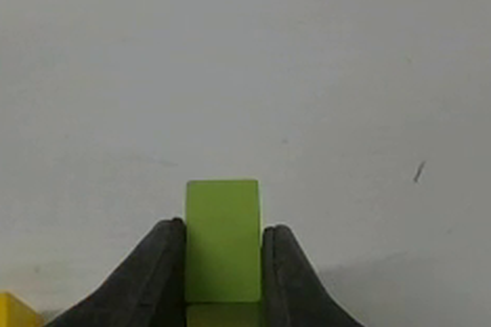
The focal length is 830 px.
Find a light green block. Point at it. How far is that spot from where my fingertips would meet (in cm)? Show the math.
Where the fingertips would meet: pixel (223, 246), depth ~ 14.9 cm
Light green block: pixel (221, 208), depth ~ 14.2 cm
Forward = object depth - fingertip depth = 14.2 - 14.9 = -0.7 cm
Right of the fingertips ~ 0.0 cm
Down from the fingertips ~ -0.7 cm
Total distance = sqrt(forward**2 + right**2 + down**2) = sqrt((-0.7)**2 + 0.0**2 + (-0.7)**2) = 1.0 cm
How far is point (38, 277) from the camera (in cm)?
22.0
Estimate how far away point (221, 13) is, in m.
0.250
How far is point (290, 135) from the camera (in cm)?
23.2
